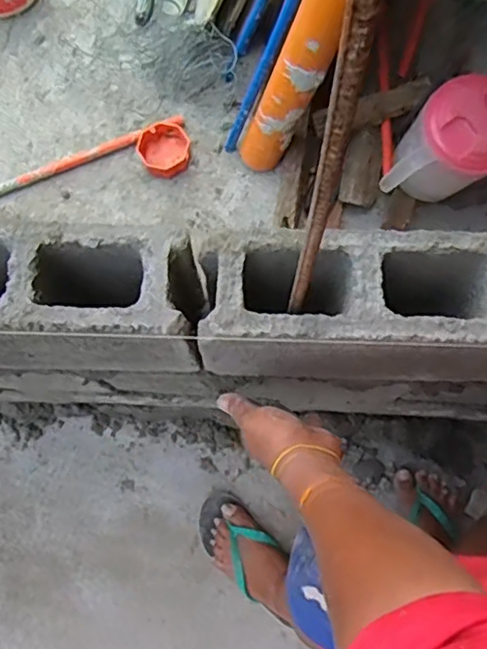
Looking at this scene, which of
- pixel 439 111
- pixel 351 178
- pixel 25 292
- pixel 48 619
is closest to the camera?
pixel 25 292

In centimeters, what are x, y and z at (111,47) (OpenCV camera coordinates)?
(-30.6, -64.2, 138.2)

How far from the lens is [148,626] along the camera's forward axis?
43.63 inches

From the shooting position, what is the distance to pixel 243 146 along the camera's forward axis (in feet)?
4.175

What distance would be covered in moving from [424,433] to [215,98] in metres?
0.826

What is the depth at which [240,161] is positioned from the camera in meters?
1.298

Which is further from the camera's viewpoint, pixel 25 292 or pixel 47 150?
pixel 47 150

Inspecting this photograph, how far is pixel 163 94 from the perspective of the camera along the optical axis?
4.395 ft

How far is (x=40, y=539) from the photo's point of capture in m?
1.134

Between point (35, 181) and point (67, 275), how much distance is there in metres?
0.671

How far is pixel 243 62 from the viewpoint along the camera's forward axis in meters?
1.278

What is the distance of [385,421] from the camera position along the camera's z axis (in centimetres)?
109.4

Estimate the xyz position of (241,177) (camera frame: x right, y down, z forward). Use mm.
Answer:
(-6, -314, 1295)

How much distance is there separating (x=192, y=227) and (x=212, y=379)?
0.648 metres

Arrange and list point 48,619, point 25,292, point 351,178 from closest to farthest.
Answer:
1. point 25,292
2. point 48,619
3. point 351,178

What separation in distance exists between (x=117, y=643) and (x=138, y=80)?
114.0 cm

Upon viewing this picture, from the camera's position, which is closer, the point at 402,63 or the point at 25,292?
the point at 25,292

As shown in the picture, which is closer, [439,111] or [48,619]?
[439,111]

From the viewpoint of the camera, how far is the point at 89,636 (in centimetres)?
110.1

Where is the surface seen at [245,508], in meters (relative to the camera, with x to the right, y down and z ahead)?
(0.004, 0.335, 1.135)

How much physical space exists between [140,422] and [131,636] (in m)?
0.373

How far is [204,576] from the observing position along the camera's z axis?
1134 mm

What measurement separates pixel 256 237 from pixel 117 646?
0.901 m
